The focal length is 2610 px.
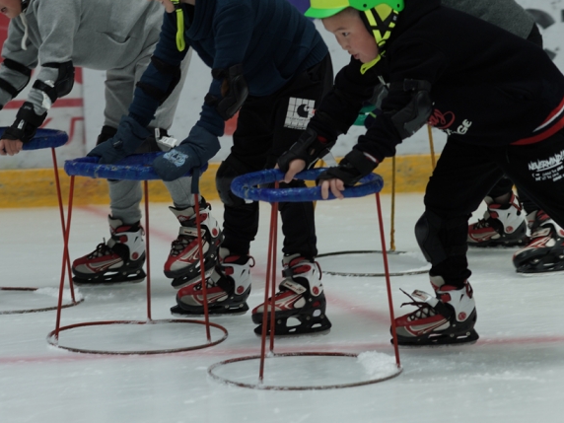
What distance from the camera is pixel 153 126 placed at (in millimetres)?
10024

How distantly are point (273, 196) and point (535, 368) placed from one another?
49.4 inches

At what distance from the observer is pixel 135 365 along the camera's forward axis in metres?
7.65

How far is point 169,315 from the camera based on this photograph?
30.2 feet

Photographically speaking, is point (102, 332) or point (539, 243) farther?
point (539, 243)

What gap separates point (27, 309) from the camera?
939cm

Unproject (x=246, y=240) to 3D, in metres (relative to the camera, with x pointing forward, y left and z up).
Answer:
(9.10, 0.13, -0.10)

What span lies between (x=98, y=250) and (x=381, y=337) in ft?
8.37

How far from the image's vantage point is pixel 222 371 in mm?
7430

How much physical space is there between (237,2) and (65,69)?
143 cm

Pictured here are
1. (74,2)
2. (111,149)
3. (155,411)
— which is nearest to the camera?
(155,411)

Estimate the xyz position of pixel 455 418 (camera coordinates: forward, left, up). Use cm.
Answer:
(628, -41, -50)

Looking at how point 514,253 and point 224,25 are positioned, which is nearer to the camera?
point 224,25

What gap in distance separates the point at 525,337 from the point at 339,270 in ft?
8.60

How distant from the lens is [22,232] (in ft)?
42.9

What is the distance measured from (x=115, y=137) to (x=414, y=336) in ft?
3.92

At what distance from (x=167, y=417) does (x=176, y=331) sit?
209 cm

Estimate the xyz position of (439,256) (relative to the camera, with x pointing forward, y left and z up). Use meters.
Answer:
(7.85, -0.47, -0.14)

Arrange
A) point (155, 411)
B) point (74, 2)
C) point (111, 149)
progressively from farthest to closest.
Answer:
point (74, 2)
point (111, 149)
point (155, 411)

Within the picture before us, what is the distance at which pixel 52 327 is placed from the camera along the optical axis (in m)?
8.82

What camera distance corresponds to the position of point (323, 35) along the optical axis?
15.1 meters

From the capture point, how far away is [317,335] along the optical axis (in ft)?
27.4

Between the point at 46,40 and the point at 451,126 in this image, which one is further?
the point at 46,40
